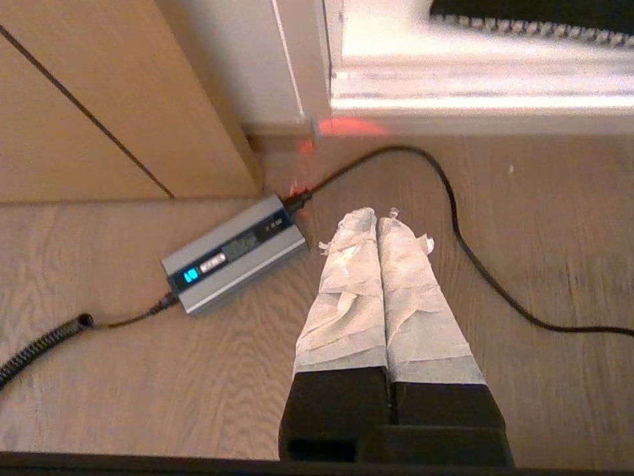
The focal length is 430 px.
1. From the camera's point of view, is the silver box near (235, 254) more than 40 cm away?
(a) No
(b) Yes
b
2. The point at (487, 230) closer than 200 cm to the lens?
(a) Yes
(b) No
a
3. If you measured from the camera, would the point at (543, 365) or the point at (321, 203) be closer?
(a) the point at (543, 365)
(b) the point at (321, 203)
a
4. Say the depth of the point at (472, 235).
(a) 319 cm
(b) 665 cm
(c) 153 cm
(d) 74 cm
d
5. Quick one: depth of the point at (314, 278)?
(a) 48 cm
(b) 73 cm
b
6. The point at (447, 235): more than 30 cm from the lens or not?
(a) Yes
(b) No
a
